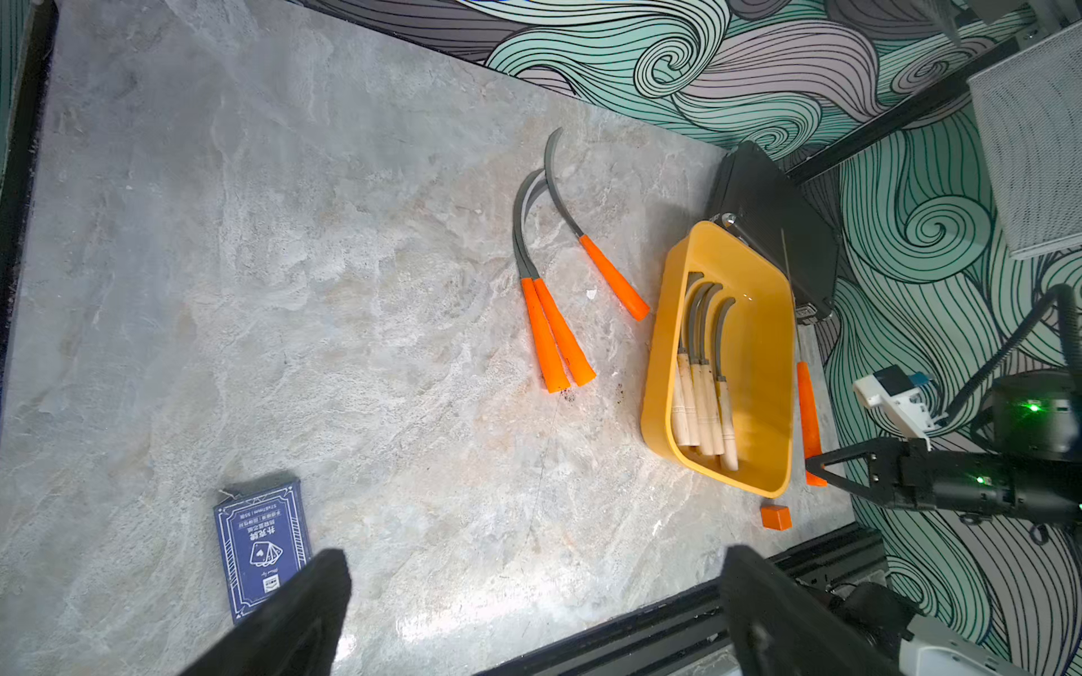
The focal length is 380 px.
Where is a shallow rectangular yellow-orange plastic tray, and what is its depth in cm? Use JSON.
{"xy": [757, 339], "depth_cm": 66.8}
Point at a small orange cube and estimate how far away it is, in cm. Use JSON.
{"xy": [775, 515], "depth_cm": 60.1}
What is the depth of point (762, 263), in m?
0.637
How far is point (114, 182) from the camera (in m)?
0.340
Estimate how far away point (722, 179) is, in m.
0.700
